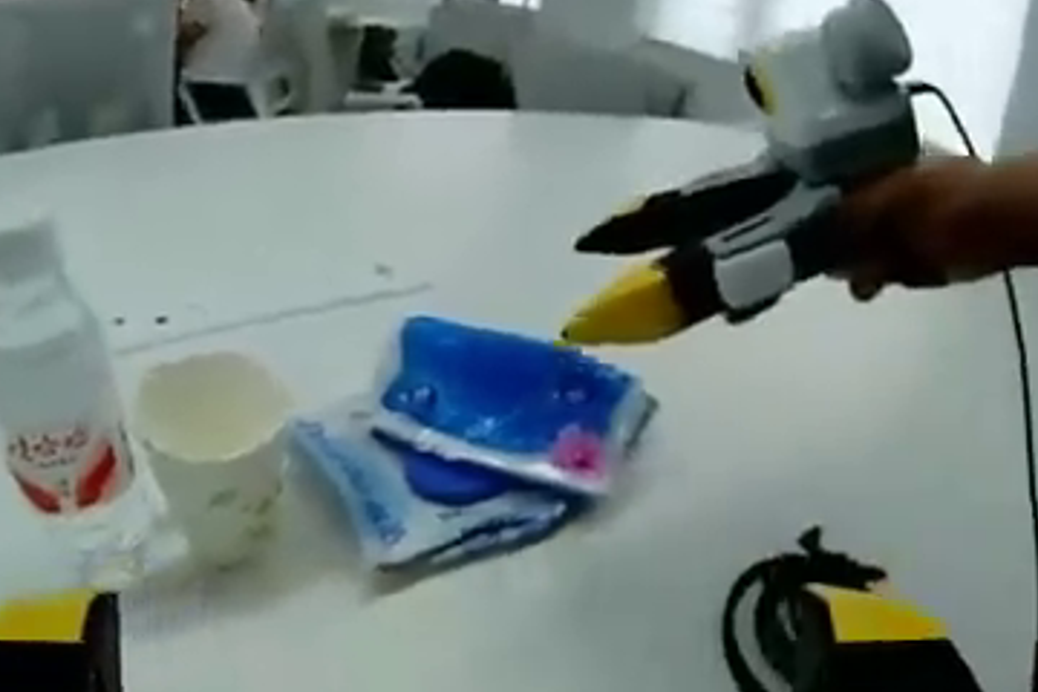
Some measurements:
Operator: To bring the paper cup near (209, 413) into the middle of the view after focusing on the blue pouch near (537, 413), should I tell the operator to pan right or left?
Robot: Left
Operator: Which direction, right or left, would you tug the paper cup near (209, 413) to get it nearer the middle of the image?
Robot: Right
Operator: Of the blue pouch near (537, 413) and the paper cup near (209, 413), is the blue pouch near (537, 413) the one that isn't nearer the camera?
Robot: Yes
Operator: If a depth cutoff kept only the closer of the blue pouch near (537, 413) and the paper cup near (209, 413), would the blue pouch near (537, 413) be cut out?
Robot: Yes
